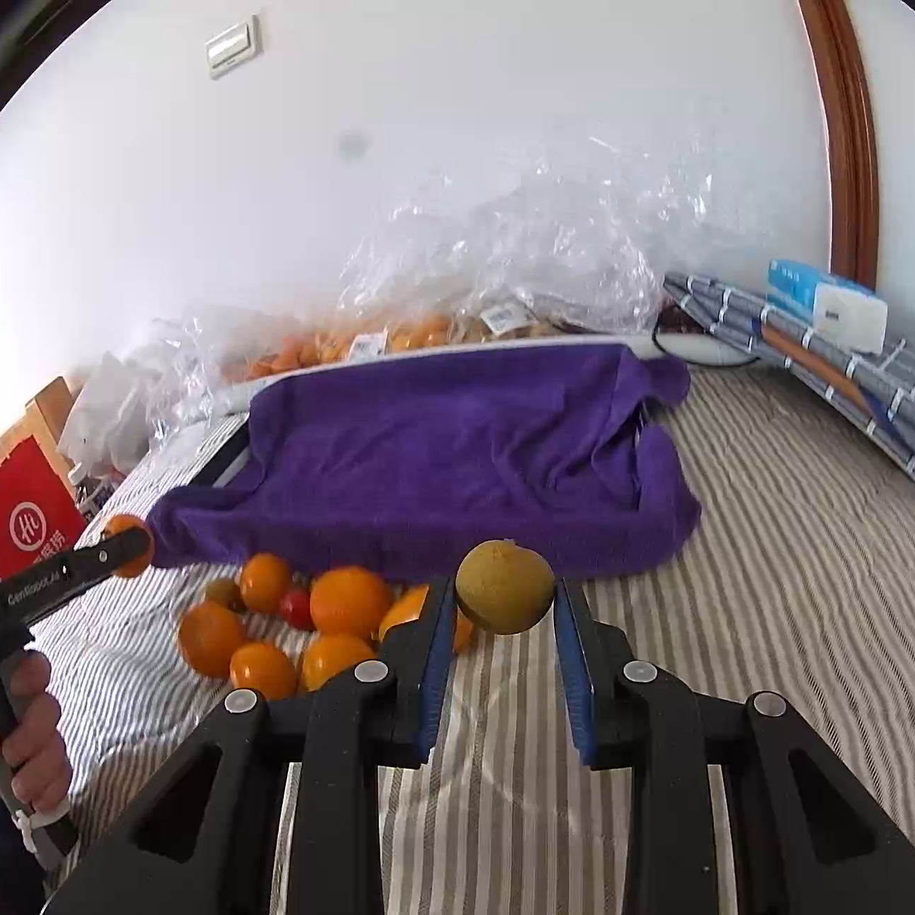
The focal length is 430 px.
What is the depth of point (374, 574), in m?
0.199
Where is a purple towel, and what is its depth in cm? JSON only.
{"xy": [389, 468], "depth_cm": 29.5}
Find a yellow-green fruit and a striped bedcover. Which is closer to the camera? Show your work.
Yellow-green fruit: pixel (506, 585), depth ≈ 10.7 cm
Striped bedcover: pixel (827, 579), depth ≈ 17.5 cm
Comparison: 10.7 < 17.5
Closer: yellow-green fruit
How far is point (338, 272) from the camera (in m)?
0.492
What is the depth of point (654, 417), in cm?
30.7
